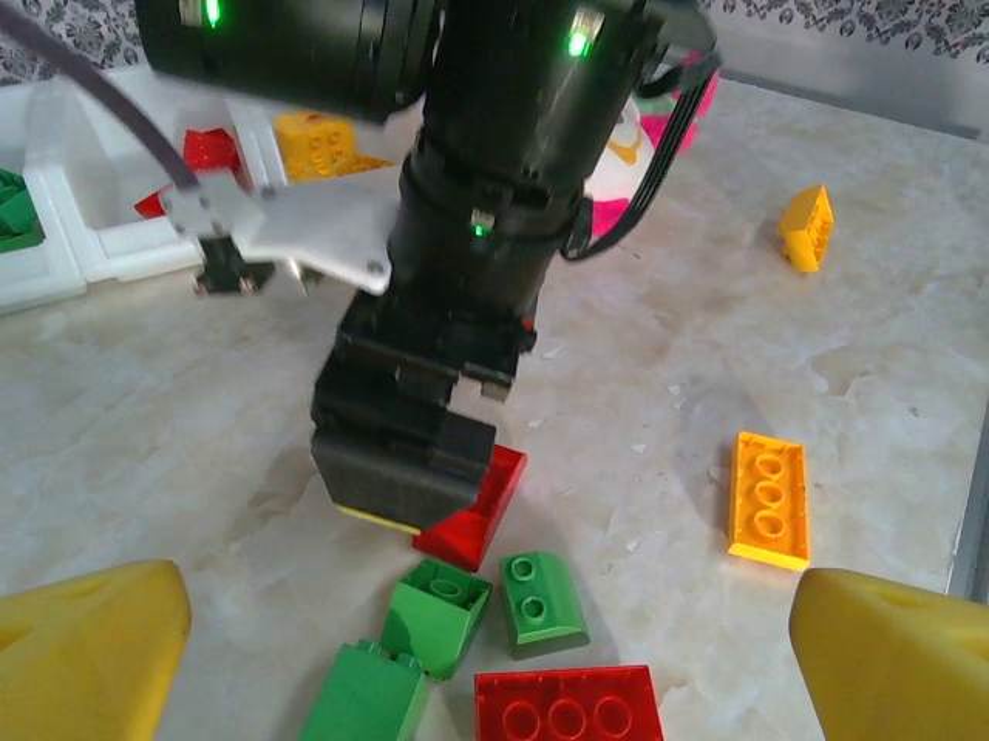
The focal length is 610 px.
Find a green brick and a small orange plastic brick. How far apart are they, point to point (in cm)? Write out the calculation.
Green brick: pixel (547, 624), depth ~ 22.4 cm
Small orange plastic brick: pixel (767, 524), depth ~ 27.4 cm
Gap in the image plane ~ 10.8 cm
Depth gap = 27.4 - 22.4 = 5.0 cm
Straight-line distance = sqrt(gap in the image plane**2 + depth gap**2) = sqrt(10.8**2 + 5.0**2) = 11.9 cm
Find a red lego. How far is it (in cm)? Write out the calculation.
Position in the image: (606, 703)
Edge pixels: (476, 703), (655, 703)
Span in the image = 655 - 476 = 179 px
True span ~ 6.3 cm
Distance from the camera = focal length * true span / span in the image = 610 * 6.3 / 179 = 21.5 cm
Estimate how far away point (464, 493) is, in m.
0.208
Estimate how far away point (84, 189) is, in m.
0.378
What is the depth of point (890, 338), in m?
0.363
